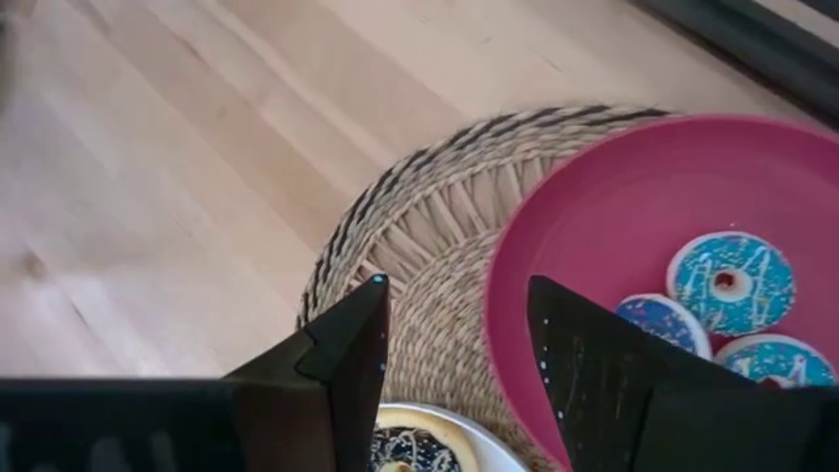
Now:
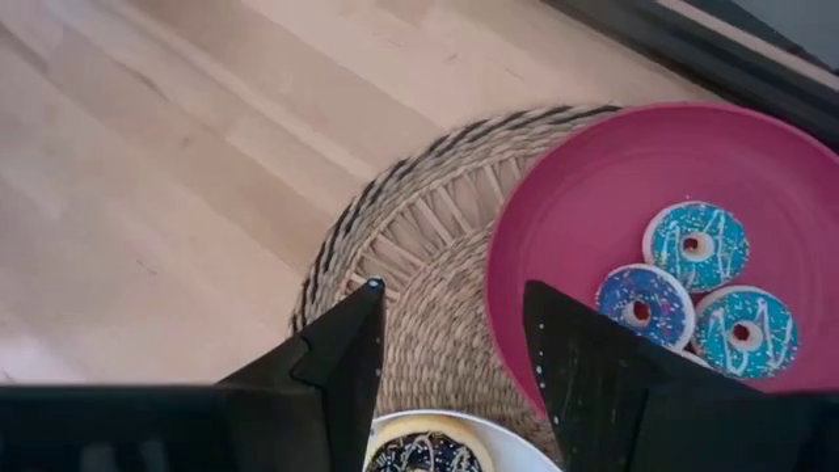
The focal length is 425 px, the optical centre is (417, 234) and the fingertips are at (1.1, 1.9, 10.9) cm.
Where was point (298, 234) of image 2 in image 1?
[316, 213]
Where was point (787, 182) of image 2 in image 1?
out of view
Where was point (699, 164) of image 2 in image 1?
[747, 189]
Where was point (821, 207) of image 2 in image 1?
out of view
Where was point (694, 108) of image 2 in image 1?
[746, 123]
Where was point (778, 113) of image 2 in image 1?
out of view
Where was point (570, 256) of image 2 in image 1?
[584, 274]
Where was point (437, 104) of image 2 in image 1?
[464, 91]
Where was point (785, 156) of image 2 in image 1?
out of view
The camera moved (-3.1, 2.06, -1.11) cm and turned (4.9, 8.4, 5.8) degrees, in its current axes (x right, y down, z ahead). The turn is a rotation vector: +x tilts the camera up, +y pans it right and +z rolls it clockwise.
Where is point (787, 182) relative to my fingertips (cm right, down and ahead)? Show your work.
Same point in image 1: out of view, so can't triangulate
Depth ~ 21.5 cm
Right of the camera ~ 19.0 cm
Down from the camera ~ -2.7 cm
Offset = (right, down, depth) - fingertips = (19.0, -2.7, 21.5) - (1.1, 1.9, 10.9) = (17.9, -4.6, 10.6) cm
Is that point where the fingertips would close? no
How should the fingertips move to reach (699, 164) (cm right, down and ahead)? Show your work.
Same point in image 1: (747, 189)
Lens distortion: small
Without the rotation = (747, 189) rotated by (-4.9, -8.4, -5.8) degrees = (651, 201)
Disparity in x = 651 - 699 = -48 px
Pixels from centre = 651 - 417 = 234 px
Depth = (focal length * move right - pixels from centre * move ahead) / disparity = (425 * (-3.1) - 234 * (-1.11)) / (-48) = (-1317.5 - (-259.74)) / (-48) = -1057.76 / (-48) = 22.0 cm
Right of the camera = (x - centre x) * depth / focal length = (699 - 417) * 22.0 / 425 = 14.6 cm
Down from the camera = (y - centre y) * depth / focal length = (164 - 234) * 22.0 / 425 = -3.6 cm
Offset = (right, down, depth) - fingertips = (14.6, -3.6, 22.0) - (1.1, 1.9, 10.9) = (13.5, -5.5, 11.1) cm
Is that point where the fingertips would close? no
